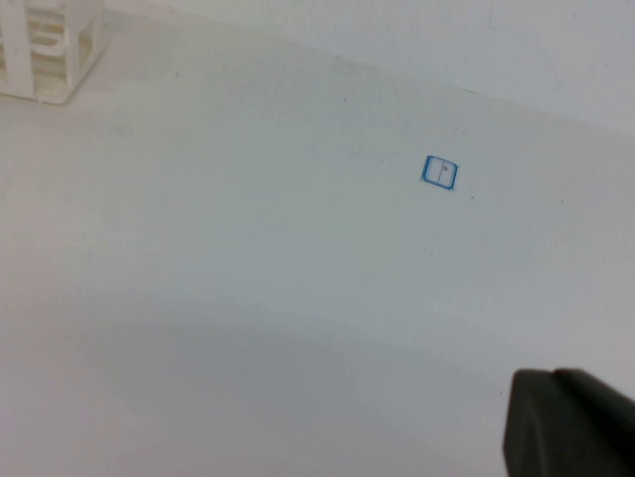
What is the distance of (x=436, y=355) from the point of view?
0.280 meters

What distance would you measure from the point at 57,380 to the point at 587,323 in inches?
10.19

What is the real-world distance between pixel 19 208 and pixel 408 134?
0.813 feet

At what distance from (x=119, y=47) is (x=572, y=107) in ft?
1.130

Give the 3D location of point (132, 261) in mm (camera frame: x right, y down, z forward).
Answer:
(-82, 8, 278)

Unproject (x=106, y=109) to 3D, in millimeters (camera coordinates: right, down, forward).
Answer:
(-119, -80, 354)

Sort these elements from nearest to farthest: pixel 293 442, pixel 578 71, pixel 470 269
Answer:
pixel 293 442
pixel 470 269
pixel 578 71

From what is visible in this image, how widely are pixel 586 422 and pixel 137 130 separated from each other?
307mm

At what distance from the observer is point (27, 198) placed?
0.291 meters

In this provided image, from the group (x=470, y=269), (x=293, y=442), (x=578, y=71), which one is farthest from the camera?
(x=578, y=71)

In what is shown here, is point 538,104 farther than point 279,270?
Yes

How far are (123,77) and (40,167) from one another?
0.333 feet

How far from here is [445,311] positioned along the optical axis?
302 millimetres

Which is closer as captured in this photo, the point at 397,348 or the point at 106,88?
the point at 397,348

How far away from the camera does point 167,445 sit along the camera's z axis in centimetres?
22.2

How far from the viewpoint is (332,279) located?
0.983ft

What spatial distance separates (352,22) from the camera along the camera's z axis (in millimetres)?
453

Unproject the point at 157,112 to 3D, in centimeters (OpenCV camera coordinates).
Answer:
(-9.2, -8.0, 36.3)

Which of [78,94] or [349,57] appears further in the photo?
[349,57]

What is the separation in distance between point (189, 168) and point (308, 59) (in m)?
0.169

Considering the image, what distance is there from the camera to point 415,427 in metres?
0.251

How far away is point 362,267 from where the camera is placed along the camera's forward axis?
1.017 feet

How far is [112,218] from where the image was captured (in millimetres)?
295
